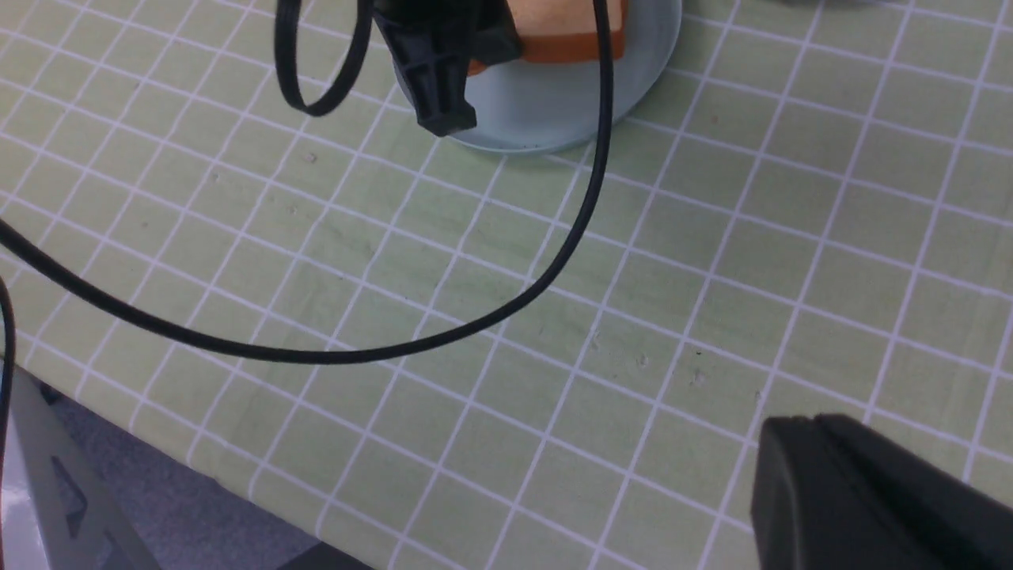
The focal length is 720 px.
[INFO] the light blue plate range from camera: 45.6 centimeters.
